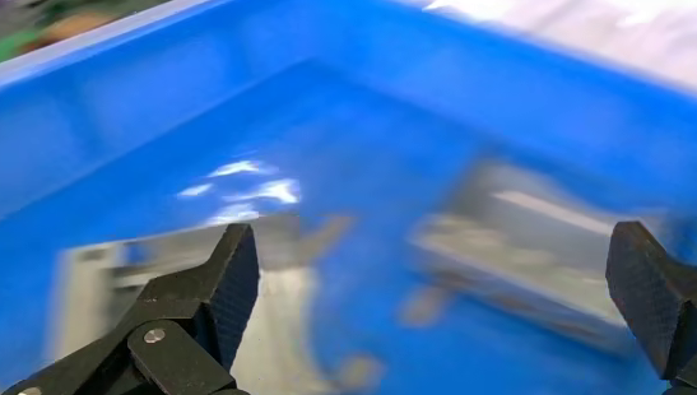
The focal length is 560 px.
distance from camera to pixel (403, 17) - 0.427 m
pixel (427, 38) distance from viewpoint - 0.424 m
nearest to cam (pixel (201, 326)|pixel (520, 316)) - pixel (201, 326)
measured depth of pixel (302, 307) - 0.314 m
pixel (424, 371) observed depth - 0.283 m
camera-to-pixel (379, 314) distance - 0.312 m
